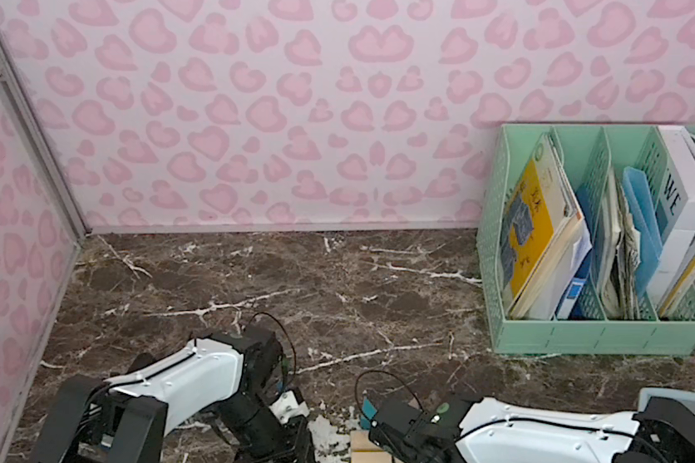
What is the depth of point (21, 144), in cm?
107.0
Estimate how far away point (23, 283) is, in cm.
109.6
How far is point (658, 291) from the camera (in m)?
1.044
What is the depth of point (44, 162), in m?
1.112
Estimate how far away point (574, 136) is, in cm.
101.2
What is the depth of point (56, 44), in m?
0.977
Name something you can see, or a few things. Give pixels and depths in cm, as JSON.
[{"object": "yellow book", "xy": [542, 214], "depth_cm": 97.1}, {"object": "blue folder", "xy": [644, 215], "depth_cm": 90.4}, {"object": "green file organizer", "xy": [602, 237], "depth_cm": 94.0}]
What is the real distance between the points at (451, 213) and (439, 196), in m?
0.059
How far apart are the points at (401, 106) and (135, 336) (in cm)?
60.9
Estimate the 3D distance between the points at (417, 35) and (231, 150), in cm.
38.8
